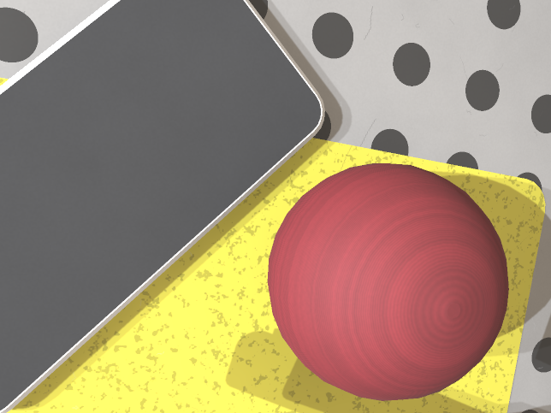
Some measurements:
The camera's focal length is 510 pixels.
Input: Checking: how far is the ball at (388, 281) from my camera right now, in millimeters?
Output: That's 114 millimeters.
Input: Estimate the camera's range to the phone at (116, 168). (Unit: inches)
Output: That's 5.8 inches.
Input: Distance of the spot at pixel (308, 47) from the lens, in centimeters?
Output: About 17.0 centimeters.
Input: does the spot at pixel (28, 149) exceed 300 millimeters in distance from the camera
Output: no
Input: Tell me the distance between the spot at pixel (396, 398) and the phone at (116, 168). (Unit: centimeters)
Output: About 9.9 centimeters, straight-line.
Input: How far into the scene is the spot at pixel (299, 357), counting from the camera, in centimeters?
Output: Approximately 13.7 centimeters.
